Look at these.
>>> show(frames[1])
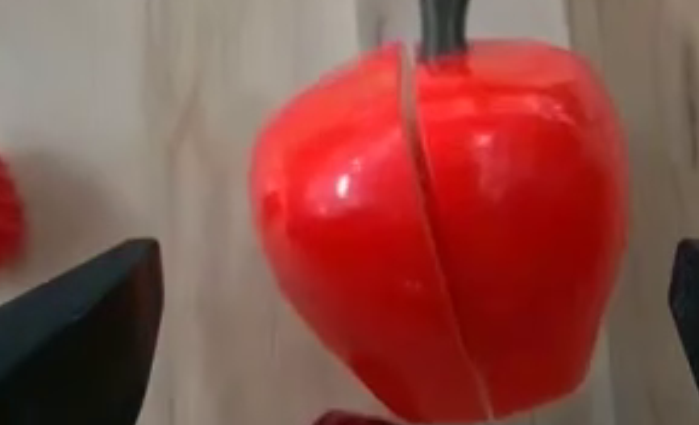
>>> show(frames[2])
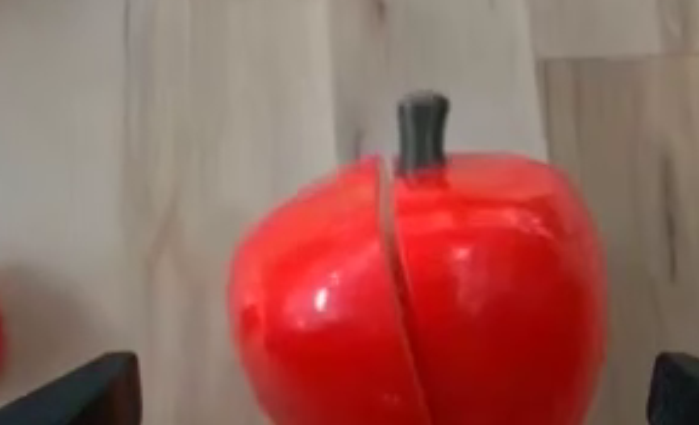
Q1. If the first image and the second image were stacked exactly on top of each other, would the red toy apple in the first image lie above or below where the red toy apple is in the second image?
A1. above

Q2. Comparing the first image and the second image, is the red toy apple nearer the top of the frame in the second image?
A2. no

